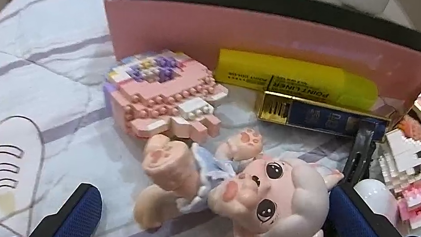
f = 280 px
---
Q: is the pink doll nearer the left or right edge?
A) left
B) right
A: B
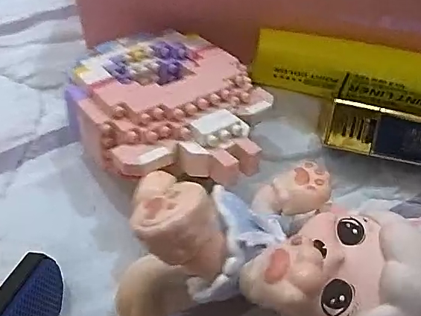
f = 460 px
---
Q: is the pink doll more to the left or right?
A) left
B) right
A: B
